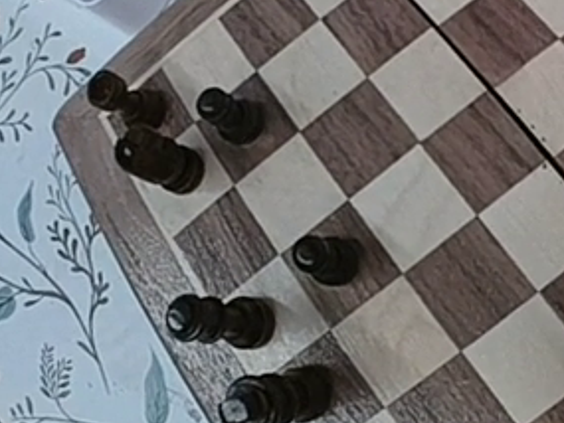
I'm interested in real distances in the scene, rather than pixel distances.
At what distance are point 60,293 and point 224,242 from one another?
99 mm

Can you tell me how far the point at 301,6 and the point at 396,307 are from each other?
0.376 ft

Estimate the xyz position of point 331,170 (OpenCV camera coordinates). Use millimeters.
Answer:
(16, -13, 224)

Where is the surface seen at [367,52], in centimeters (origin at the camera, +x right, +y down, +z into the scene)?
(2.8, -5.5, 22.8)

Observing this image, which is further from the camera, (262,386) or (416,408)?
(416,408)

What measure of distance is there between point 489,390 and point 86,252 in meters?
0.180

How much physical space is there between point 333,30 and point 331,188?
0.058m

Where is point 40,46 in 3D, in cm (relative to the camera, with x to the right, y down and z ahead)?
(-12.5, -8.3, 32.5)

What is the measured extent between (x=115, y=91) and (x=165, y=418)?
126mm

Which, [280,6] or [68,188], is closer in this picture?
[280,6]

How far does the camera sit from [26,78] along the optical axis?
12.76 inches

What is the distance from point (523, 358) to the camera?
0.190 metres

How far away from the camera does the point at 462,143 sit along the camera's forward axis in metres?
0.209

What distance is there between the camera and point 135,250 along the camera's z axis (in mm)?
249

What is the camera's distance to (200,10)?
0.259m

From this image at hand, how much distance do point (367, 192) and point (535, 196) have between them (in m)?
0.054

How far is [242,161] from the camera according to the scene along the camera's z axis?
238 millimetres

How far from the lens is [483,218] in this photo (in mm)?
202

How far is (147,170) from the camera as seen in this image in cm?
22.1

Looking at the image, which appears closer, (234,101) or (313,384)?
(313,384)

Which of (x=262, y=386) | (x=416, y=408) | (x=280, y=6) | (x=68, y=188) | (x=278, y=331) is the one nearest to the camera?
(x=262, y=386)

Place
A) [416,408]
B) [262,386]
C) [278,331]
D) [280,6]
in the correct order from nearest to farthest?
[262,386] → [416,408] → [278,331] → [280,6]

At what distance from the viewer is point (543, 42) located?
0.205 m
